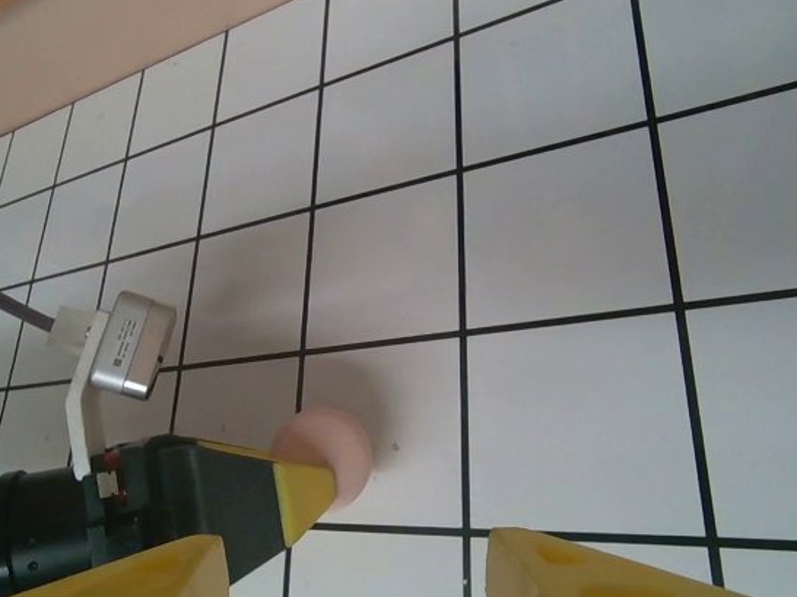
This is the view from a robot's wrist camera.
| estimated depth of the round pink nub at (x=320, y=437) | 280 millimetres |
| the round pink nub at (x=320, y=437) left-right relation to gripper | left |
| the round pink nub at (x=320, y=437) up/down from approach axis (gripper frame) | down 91 millimetres |
